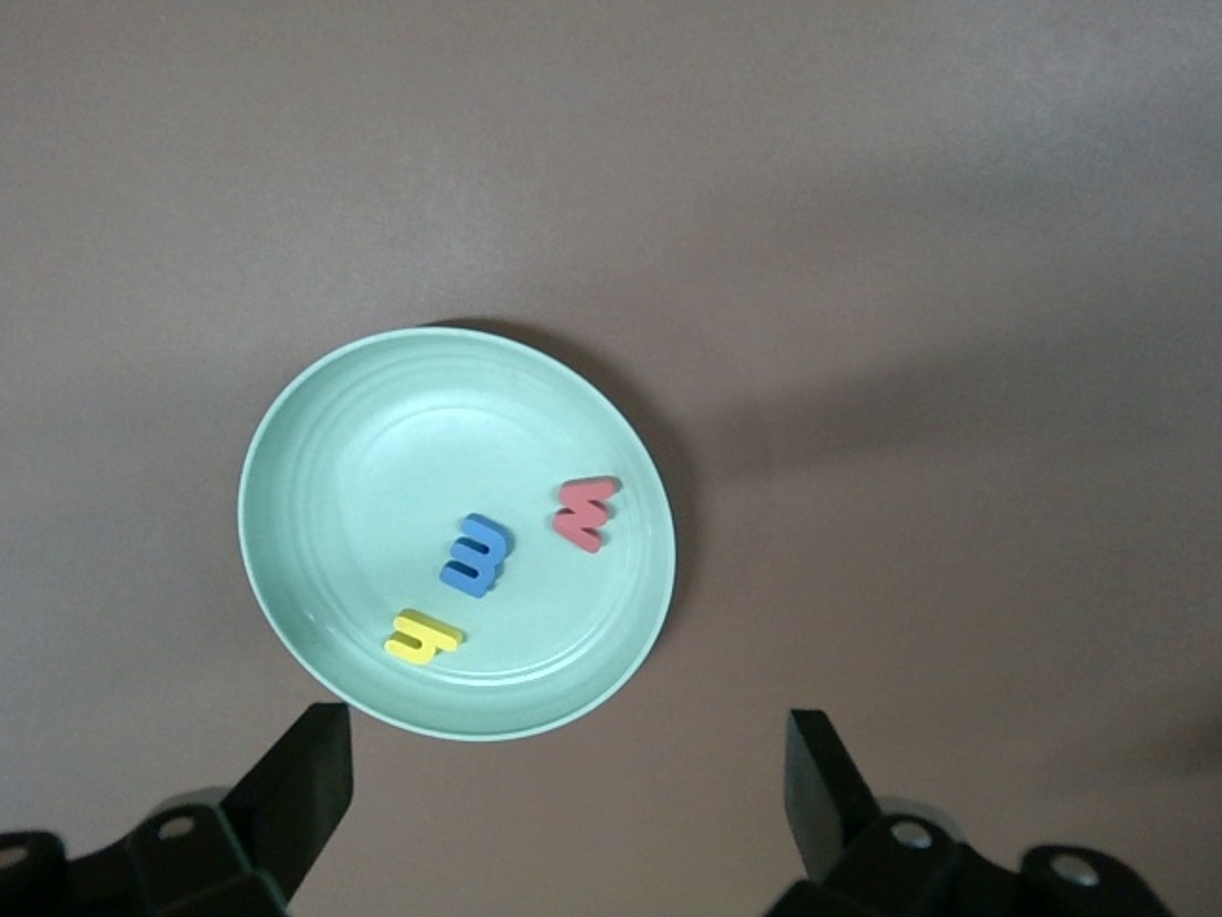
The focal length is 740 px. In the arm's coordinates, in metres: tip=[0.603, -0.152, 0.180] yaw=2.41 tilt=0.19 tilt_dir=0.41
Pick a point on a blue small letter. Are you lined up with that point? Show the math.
Blue small letter: at (480, 554)
Where the gripper would land: (625, 502)
Error right in the image ≈ -0.069 m
Error up in the image ≈ -0.027 m
Image right, in the arm's axes = (cos(yaw), sin(yaw)) = (cos(2.41), sin(2.41)) = (-0.744, 0.668)
Image up, in the arm's axes = (-sin(yaw), cos(yaw)) = (-0.668, -0.744)
Move = error right · image right + error up · image up = -0.069 · (-0.744, 0.668) + (-0.027) · (-0.668, -0.744) = (0.069, -0.026) m
Goal = tip + move = (0.603, -0.152) + (0.069, -0.026) = (0.672, -0.178) m
Length of the move = √(0.069² + (-0.026)²) = 0.074 m
Lined up (within 0.02 m)? 0.074 ≥ 0.02, so no
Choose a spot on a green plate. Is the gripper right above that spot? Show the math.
Green plate: at (346, 480)
Where the gripper would land: (625, 502)
Error right in the image ≈ -0.132 m
Error up in the image ≈ 0.008 m
Image right, in the arm's axes = (cos(yaw), sin(yaw)) = (cos(2.41), sin(2.41)) = (-0.744, 0.668)
Image up, in the arm's axes = (-sin(yaw), cos(yaw)) = (-0.668, -0.744)
Move = error right · image right + error up · image up = -0.132 · (-0.744, 0.668) + 0.008 · (-0.668, -0.744) = (0.093, -0.094) m
Goal = tip + move = (0.603, -0.152) + (0.093, -0.094) = (0.696, -0.246) m
Length of the move = √(0.093² + (-0.094)²) = 0.132 m
Lined up (within 0.02 m)? 0.132 ≥ 0.02, so no
